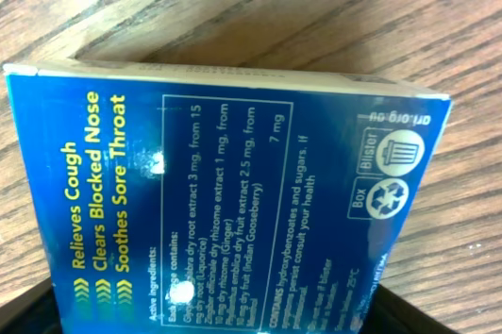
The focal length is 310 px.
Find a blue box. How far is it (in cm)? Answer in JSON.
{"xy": [225, 177], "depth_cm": 5.8}
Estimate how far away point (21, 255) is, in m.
0.109
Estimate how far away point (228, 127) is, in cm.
5.5
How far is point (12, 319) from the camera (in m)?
0.061
